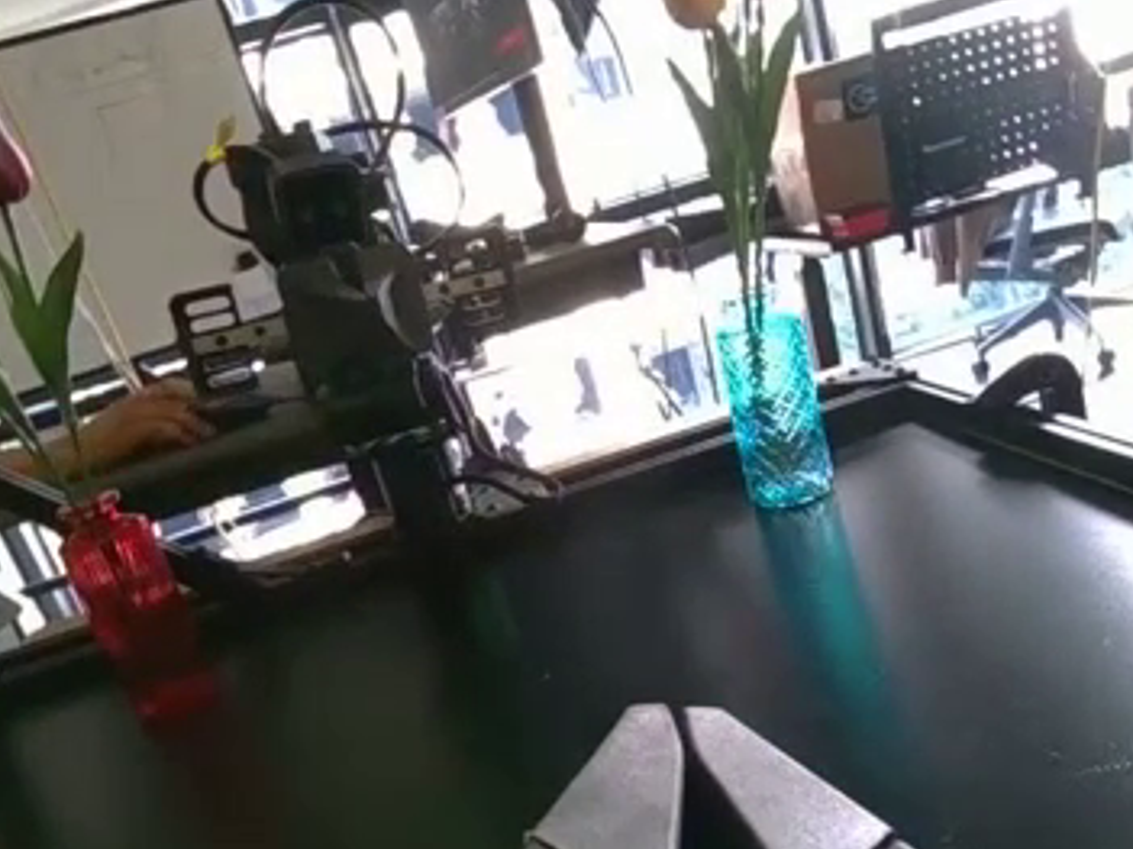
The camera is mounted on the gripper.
Operator: How long is the blue vase located at x=773, y=401 please? Tell me briefly.
Robot: close to 120 mm
Operator: Find the true width of the blue vase located at x=773, y=401. Tell me briefly.
Robot: roughly 53 mm
Operator: Along the viewing direction, how far away is the blue vase located at x=773, y=401? Tell me briefly.
Robot: The blue vase located at x=773, y=401 sits about 649 mm away.
